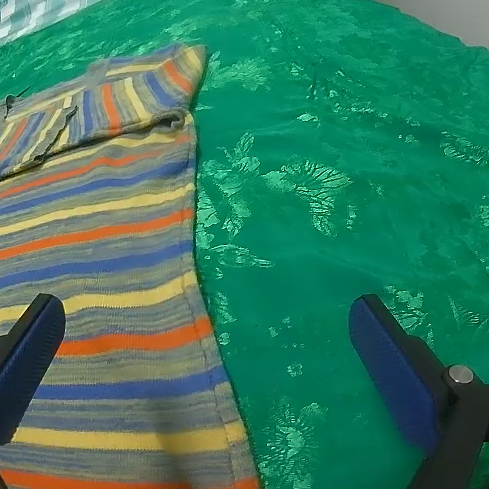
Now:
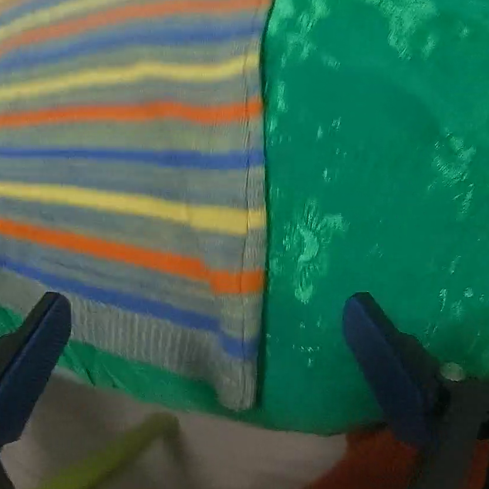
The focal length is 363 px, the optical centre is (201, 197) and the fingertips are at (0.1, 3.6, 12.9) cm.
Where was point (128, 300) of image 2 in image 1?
out of view
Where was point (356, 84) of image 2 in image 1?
[294, 277]
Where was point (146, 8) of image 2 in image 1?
[71, 234]
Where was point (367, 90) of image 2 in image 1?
[306, 278]
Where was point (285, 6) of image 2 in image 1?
[207, 215]
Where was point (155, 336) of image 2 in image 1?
out of view
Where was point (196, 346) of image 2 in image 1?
out of view
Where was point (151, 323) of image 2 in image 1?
out of view
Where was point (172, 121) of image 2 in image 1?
[122, 353]
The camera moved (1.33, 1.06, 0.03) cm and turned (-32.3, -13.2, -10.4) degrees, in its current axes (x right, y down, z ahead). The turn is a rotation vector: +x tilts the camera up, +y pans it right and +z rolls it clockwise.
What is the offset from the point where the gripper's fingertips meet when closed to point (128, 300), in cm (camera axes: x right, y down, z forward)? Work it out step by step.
Match in image 1: out of view, so can't triangulate
Depth by eye ~ 17.3 cm
Right of the camera ~ -3.6 cm
Down from the camera ~ 5.1 cm
From the fingertips = (right, down, depth) - fingertips = (-3.6, 5.1, 17.3) - (0.1, 3.6, 12.9) = (-3.7, 1.5, 4.4) cm
Would closing now pinch that exact spot? no
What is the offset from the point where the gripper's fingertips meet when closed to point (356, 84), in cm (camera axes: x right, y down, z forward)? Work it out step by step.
Match in image 1: (294, 277)
Lens distortion: too large to triangulate
Depth by eye ~ 16.9 cm
Right of the camera ~ 8.0 cm
Down from the camera ~ -5.8 cm
From the fingertips = (right, down, depth) - fingertips = (8.0, -5.8, 16.9) - (0.1, 3.6, 12.9) = (7.9, -9.4, 4.0) cm
Would closing now pinch that exact spot? no
